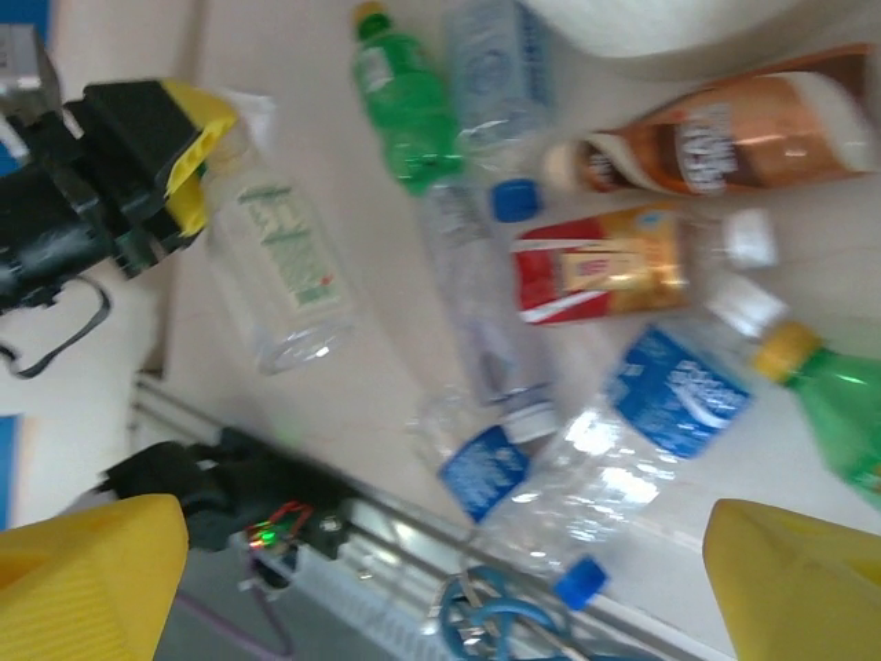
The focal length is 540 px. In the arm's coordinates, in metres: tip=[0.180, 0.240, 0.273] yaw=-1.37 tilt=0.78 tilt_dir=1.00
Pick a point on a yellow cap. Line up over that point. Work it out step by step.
Yellow cap: at (790, 344)
Going straight down, the gripper lands at: (690, 418)
Offset right in the picture: about 0.040 m
Offset up in the picture: about 0.035 m
Picture right, in the arm's axes = (cos(yaw), sin(yaw)) = (cos(-1.37), sin(-1.37)) = (0.199, -0.980)
Picture up, in the arm's axes = (-sin(yaw), cos(yaw)) = (0.980, 0.199)
Move = offset right * picture right + offset up * picture up = 0.040 * (0.199, -0.980) + 0.035 * (0.980, 0.199) = (0.042, -0.032) m
Target = tip + move = (0.180, 0.240) + (0.042, -0.032) = (0.222, 0.208) m
Distance to move = sqrt(0.042^2 + (-0.032)^2) = 0.053 m
Lined up to begin with (within 0.02 m)? 0.053 >= 0.02, so no
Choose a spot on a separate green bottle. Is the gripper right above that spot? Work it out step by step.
Separate green bottle: at (405, 97)
Going straight down, the gripper lands at: (690, 418)
Offset right in the picture: about -0.179 m
Offset up in the picture: about 0.208 m
Picture right, in the arm's axes = (cos(yaw), sin(yaw)) = (cos(-1.37), sin(-1.37)) = (0.199, -0.980)
Picture up, in the arm's axes = (-sin(yaw), cos(yaw)) = (0.980, 0.199)
Move = offset right * picture right + offset up * picture up = -0.179 * (0.199, -0.980) + 0.208 * (0.980, 0.199) = (0.168, 0.217) m
Target = tip + move = (0.180, 0.240) + (0.168, 0.217) = (0.348, 0.457) m
Distance to move = sqrt(0.168^2 + 0.217^2) = 0.274 m
Lined up (within 0.02 m)? 0.274 >= 0.02, so no
